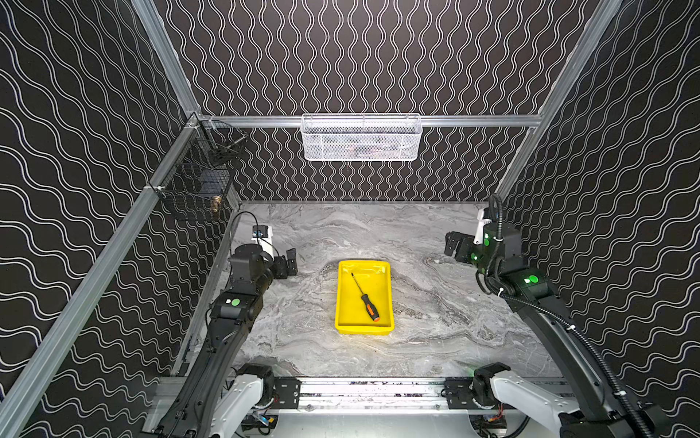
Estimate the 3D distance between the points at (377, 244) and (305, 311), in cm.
38.3
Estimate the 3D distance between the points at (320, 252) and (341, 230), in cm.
14.1
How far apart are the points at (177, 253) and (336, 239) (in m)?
0.545
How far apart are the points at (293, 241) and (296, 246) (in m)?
0.030
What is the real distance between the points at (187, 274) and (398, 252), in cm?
75.4
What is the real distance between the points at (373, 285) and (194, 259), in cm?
63.1
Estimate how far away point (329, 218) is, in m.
1.172
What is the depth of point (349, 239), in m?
1.106
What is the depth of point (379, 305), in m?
0.923
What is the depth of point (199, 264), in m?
0.984
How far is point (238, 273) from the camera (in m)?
0.557
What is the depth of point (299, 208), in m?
1.212
